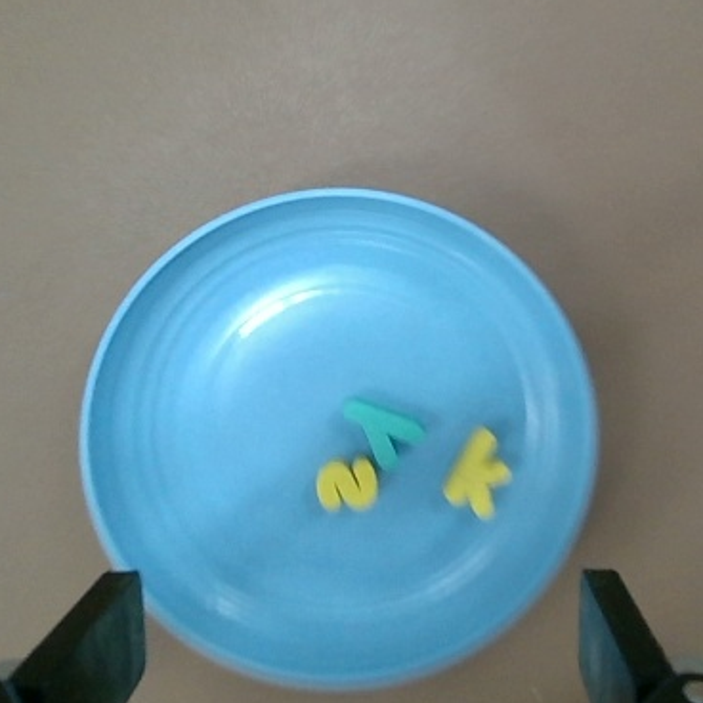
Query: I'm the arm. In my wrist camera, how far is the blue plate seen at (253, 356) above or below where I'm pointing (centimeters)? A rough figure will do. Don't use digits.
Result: Three centimetres up
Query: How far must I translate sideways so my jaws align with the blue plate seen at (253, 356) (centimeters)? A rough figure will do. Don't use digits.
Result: Five centimetres to the left
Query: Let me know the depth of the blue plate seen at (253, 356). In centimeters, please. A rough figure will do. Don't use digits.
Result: Thirty centimetres
